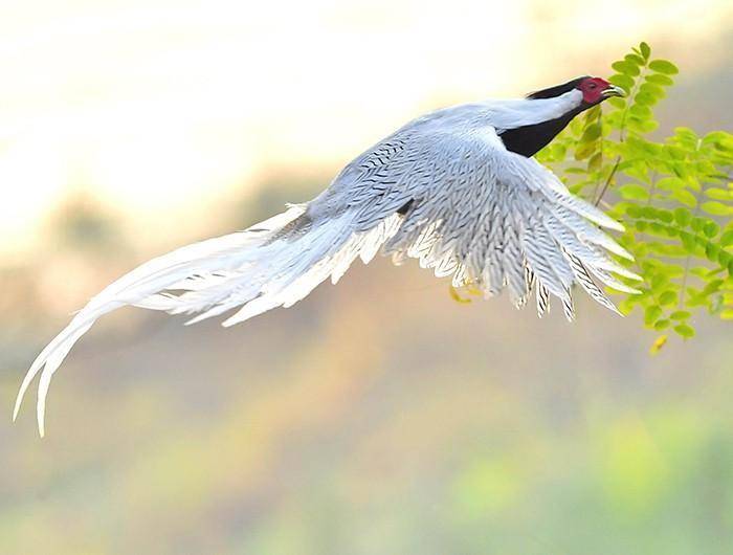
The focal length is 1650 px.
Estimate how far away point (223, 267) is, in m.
2.663
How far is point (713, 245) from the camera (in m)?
2.821
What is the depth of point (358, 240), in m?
2.675
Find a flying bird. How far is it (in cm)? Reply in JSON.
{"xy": [399, 215], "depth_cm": 271.7}
